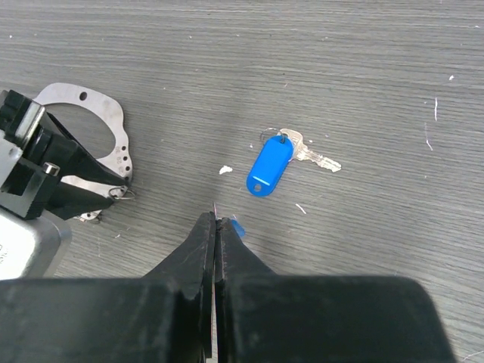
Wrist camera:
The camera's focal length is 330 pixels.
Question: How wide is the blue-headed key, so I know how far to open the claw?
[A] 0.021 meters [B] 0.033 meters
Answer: A

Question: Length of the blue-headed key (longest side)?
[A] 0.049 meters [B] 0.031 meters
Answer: A

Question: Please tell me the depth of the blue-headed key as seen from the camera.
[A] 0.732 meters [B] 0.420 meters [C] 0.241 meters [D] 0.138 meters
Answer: C

